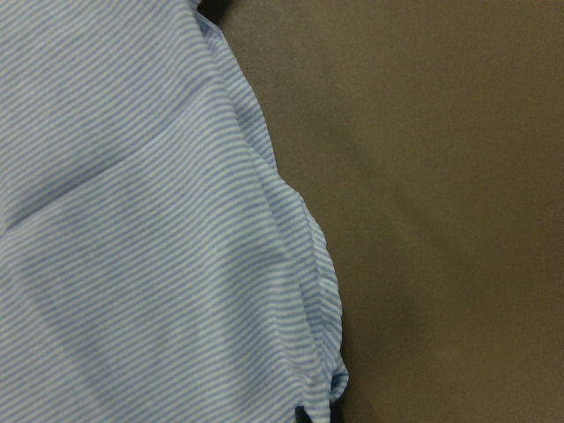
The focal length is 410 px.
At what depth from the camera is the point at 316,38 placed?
0.174 m

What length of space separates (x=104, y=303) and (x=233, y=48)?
0.116 meters

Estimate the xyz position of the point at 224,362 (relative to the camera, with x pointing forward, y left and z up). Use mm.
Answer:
(145, 21, -54)

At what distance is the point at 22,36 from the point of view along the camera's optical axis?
15.6cm

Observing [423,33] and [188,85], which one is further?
[423,33]

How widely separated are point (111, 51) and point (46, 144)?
0.043 meters

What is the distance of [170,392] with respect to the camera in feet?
0.483

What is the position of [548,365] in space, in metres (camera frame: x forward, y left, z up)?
(0.157, -0.103, -0.060)

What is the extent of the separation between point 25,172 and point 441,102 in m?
0.166

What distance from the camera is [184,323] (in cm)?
14.9

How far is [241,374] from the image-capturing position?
0.475 feet

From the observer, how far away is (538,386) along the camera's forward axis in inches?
6.16

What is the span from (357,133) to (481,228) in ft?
0.206

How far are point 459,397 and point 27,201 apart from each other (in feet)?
0.596

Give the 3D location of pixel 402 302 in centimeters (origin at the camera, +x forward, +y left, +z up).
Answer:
(16.2, -4.7, -3.7)

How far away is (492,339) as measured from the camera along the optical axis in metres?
0.159

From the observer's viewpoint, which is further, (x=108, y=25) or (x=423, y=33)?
(x=423, y=33)

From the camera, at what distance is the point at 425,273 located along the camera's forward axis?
0.162 m

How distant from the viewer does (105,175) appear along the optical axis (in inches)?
6.07

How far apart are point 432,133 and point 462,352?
3.46 inches

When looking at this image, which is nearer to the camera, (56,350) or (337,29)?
(56,350)
